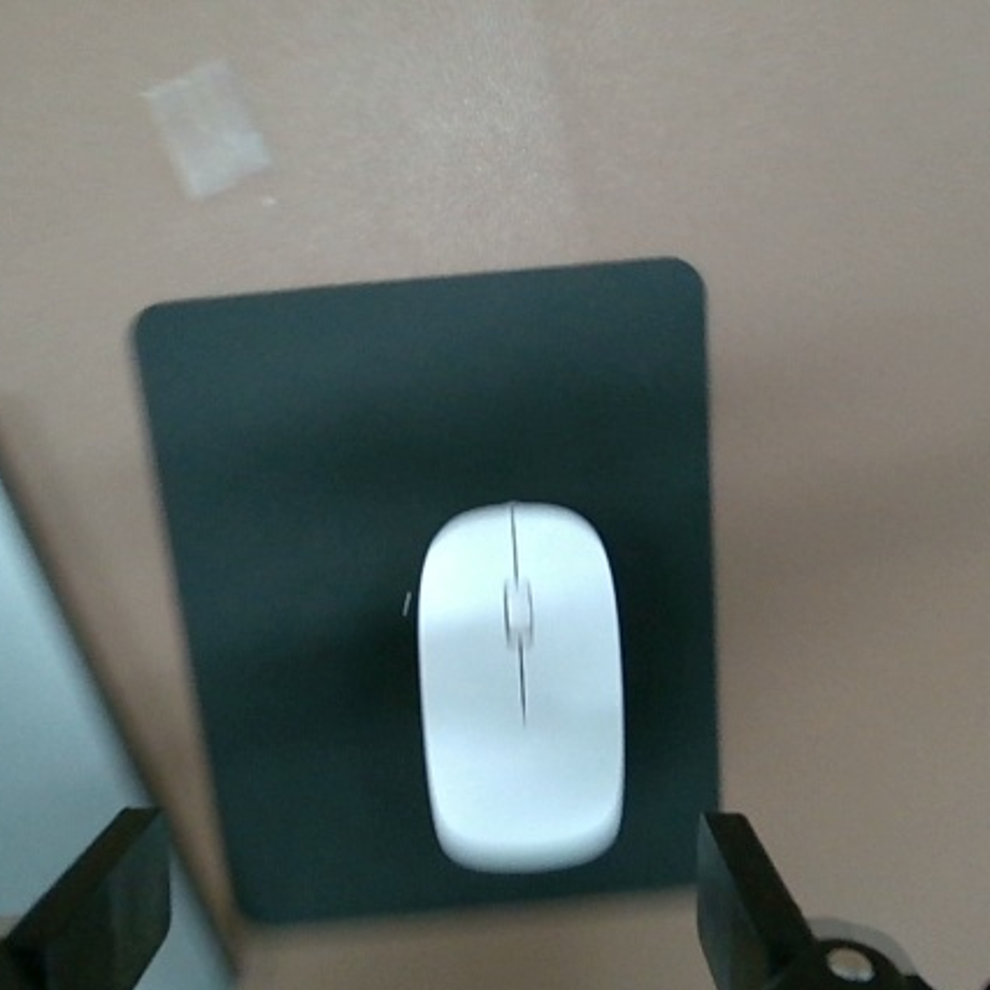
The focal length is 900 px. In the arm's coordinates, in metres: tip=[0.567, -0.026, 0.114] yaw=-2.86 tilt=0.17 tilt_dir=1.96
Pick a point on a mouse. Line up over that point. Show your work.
Mouse: pixel (519, 621)
Going straight down, the gripper lands at: (449, 625)
Error right in the picture ≈ 0.020 m
Error up in the picture ≈ 0.000 m
Picture right, in the arm's axes = (cos(yaw), sin(yaw)) = (cos(-2.86), sin(-2.86)) = (-0.961, -0.278)
Picture up, in the arm's axes = (-sin(yaw), cos(yaw)) = (0.278, -0.961)
Move = error right × picture right + error up × picture up = 0.020 × (-0.961, -0.278) + 0.000 × (0.278, -0.961) = (-0.019, -0.006) m
New position = tip + move = (0.567, -0.026) + (-0.019, -0.006) = (0.548, -0.032) m
Distance to move = √((-0.019)² + (-0.006)²) = 0.01992 m
Lined up already (within 0.02 m)? 0.01992 < 0.02, so yes
